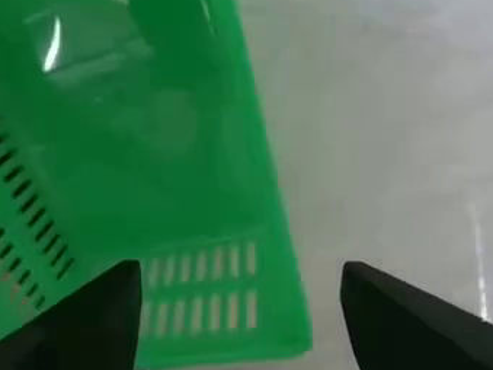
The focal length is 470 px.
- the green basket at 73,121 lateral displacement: Left by 6.6cm
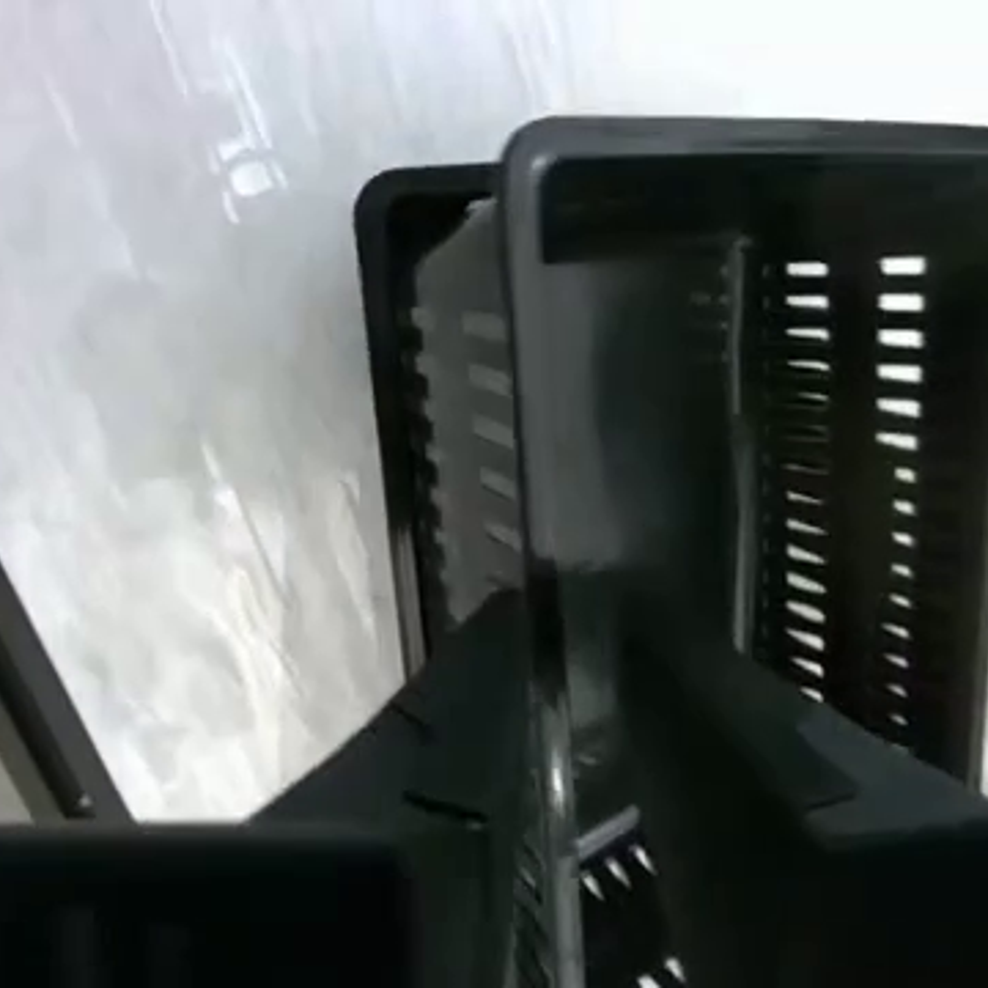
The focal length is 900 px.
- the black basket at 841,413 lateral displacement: Right by 5.5cm
